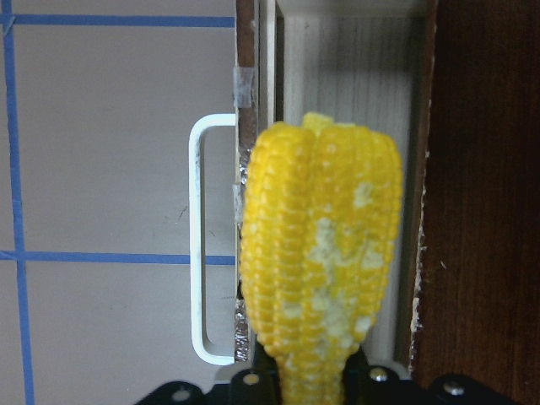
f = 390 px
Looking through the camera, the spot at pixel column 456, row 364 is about 203 mm away.
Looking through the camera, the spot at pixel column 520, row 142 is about 188 mm away.
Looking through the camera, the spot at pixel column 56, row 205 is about 407 mm away.
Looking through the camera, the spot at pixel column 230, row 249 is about 412 mm away.
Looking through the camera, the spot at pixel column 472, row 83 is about 184 mm away.
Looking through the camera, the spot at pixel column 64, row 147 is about 399 mm away.
